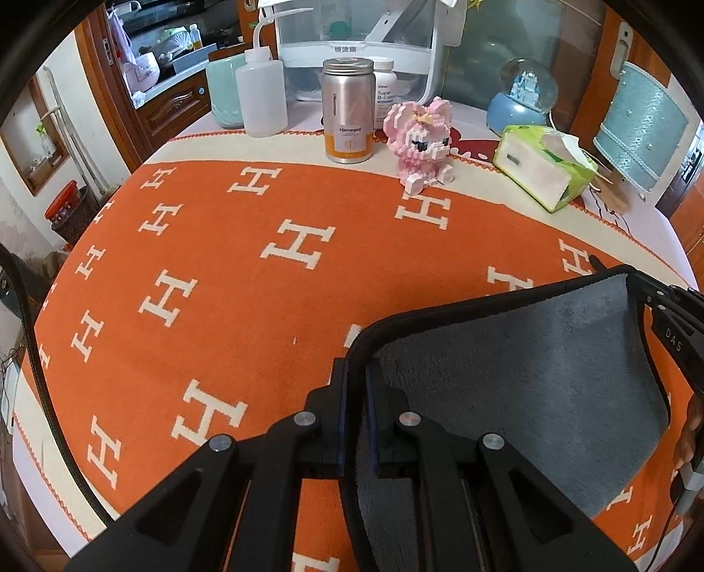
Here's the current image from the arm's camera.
Taking 4.2 inches as the threshold, is the orange H-patterned tablecloth seen at x=211, y=264 beyond it from the camera? Reply YES or NO.
YES
Along the viewing direction, how far away is the steel canister seen at x=348, y=117? I need it in inches. A rough figure will do. Say it as you would aloud.
nine inches
Depth of the towel seen at x=519, y=379 from the viewer? I need it in inches. A rough figure will do. Say it as you would aloud.
six inches
please estimate depth for point x=223, y=376
I need it in inches. A rough figure will do. Say it as you would aloud.
six inches
Next, the distance between the towel seen at x=519, y=379 and the orange H-patterned tablecloth seen at x=211, y=264. I need it in inches. A rough figure will do. Say it as you would aloud.
ten inches
Depth estimate for point x=222, y=224, please. I need it in inches. A rough figure will do. Say it as you would aloud.
nine inches
